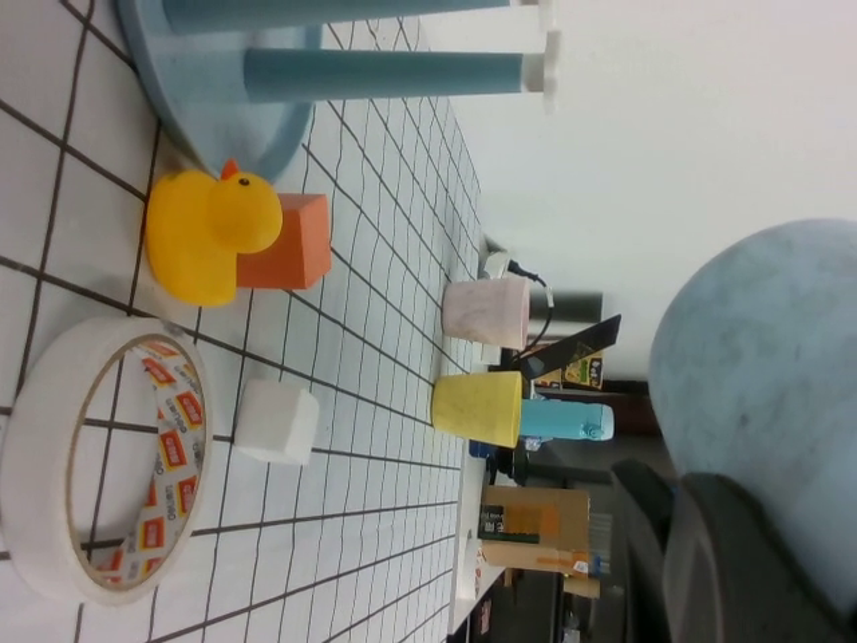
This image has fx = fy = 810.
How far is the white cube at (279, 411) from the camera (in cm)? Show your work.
Physical size ≈ 3.7 cm
Edges: (269, 460), (285, 382)
Size in the image = √((285 − 269)² + (460 − 382)²) = 80 px
Depth = focal length × physical size ÷ size in the image = 810 × 3.7 ÷ 80 = 37.5 cm
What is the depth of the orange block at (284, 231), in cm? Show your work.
Physical size ≈ 4.2 cm
Edges: (284, 194), (284, 288)
Size in the image = 288 − 194 = 94 px
Depth = focal length × physical size ÷ size in the image = 810 × 4.2 ÷ 94 = 36.2 cm
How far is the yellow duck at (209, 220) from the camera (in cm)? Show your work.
Physical size ≈ 5.1 cm
Edges: (163, 285), (244, 173)
Size in the image = √((244 − 163)² + (285 − 173)²) = 138 px
Depth = focal length × physical size ÷ size in the image = 810 × 5.1 ÷ 138 = 29.9 cm
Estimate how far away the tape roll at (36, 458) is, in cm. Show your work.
Physical size ≈ 8.6 cm
Edges: (83, 600), (124, 319)
Size in the image = √((124 − 83)² + (600 − 319)²) = 284 px
Depth = focal length × physical size ÷ size in the image = 810 × 8.6 ÷ 284 = 24.5 cm
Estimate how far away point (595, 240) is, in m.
1.28
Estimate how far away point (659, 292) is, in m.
1.55
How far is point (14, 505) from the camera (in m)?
0.23
